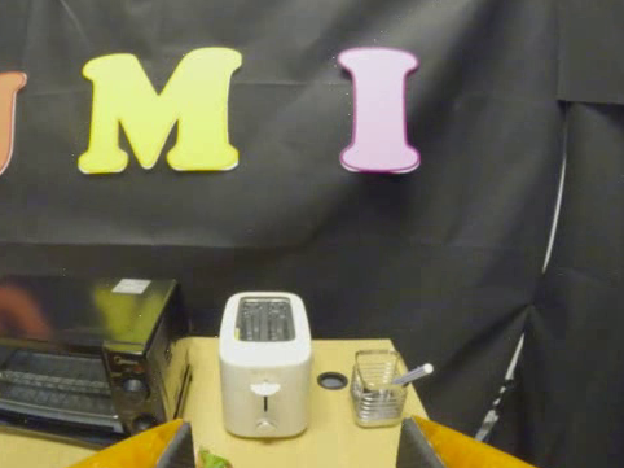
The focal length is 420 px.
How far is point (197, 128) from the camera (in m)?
0.796
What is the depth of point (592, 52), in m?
0.561
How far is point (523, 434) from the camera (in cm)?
82.2
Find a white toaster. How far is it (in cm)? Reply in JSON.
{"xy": [260, 329], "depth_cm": 53.4}
